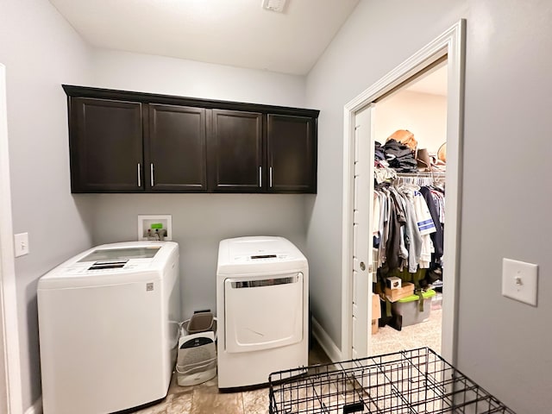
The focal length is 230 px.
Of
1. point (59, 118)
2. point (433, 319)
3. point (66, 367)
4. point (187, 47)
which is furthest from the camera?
point (433, 319)

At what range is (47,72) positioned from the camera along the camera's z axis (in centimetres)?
155

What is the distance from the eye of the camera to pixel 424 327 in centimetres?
249

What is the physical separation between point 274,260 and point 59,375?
1.49m

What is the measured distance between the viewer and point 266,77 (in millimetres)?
2447

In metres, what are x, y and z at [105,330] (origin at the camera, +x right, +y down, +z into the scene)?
(-1.06, 0.77, 1.44)

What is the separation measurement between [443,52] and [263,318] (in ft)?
5.90

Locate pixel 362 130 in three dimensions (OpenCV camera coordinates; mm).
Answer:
(604, -532, 1605)

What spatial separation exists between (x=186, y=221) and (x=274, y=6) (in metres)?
1.92

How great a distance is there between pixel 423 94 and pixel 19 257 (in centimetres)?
407

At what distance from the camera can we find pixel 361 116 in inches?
63.3

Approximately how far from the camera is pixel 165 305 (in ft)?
5.21

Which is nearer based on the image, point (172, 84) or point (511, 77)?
point (511, 77)

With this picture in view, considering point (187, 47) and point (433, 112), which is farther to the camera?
point (433, 112)

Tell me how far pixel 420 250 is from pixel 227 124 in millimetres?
2211

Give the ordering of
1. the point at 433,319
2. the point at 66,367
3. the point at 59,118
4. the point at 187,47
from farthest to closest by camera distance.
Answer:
the point at 433,319 → the point at 187,47 → the point at 59,118 → the point at 66,367

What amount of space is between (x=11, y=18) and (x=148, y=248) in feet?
5.29

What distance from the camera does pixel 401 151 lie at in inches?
97.0

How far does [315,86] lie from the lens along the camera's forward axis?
7.51 feet

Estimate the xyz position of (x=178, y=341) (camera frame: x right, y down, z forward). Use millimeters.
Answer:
(-840, 1158, 1979)

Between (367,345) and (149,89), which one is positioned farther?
(149,89)

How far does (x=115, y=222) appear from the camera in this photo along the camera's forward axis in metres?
2.18

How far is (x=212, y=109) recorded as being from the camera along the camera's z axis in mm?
2037
